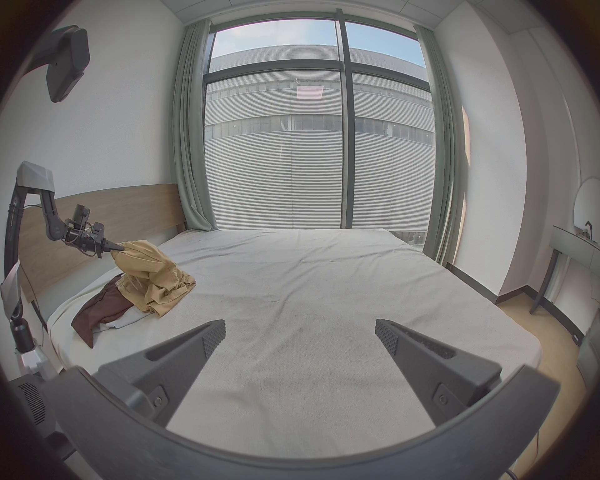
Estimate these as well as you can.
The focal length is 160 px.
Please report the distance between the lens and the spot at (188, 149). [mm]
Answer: 1182 millimeters
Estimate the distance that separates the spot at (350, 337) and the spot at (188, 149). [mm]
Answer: 1778 millimeters
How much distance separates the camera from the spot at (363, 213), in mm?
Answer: 1466 millimeters
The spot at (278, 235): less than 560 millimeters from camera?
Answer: No
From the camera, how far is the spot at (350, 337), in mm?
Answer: 369 millimeters
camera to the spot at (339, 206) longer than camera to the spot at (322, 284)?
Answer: Yes
